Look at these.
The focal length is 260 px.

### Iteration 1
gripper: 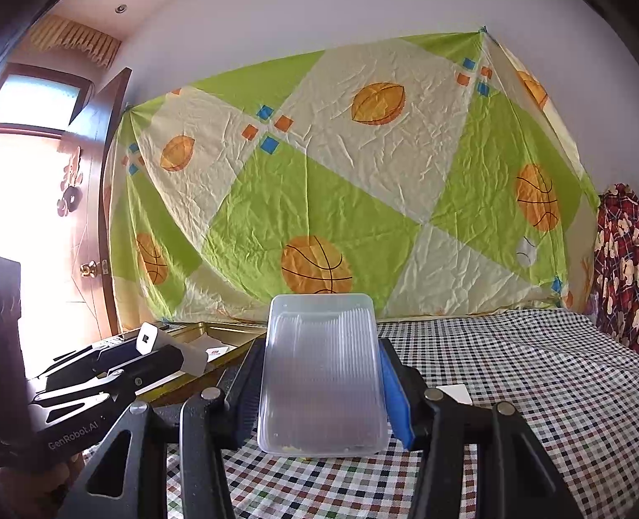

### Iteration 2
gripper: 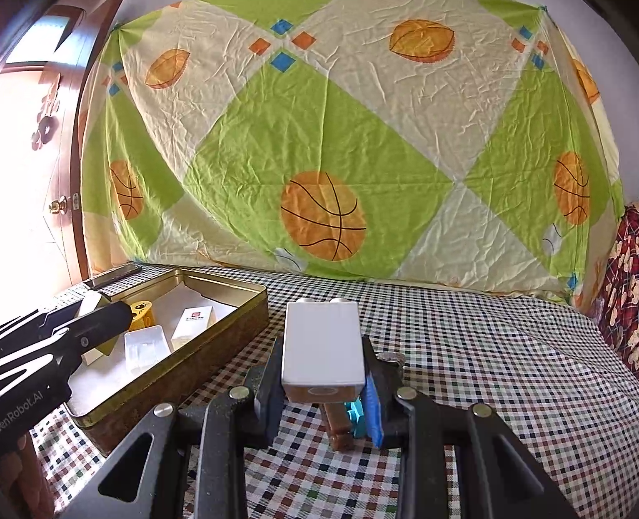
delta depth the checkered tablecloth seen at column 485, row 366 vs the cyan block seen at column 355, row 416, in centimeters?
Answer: ~7.7cm
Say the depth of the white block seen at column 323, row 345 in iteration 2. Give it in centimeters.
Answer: ~9.5cm
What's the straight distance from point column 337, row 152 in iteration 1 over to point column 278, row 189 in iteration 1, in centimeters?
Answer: ~15.5cm
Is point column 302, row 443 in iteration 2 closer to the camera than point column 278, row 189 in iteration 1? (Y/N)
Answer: Y
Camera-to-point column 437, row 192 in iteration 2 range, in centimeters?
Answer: ~40.2cm
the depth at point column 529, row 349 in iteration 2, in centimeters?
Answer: ~25.8cm
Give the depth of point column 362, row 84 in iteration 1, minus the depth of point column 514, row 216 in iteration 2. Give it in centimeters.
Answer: 13.0cm
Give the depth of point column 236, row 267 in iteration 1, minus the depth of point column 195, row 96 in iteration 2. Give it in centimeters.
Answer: 18.4cm
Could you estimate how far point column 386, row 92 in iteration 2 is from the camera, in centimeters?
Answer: ~37.0cm
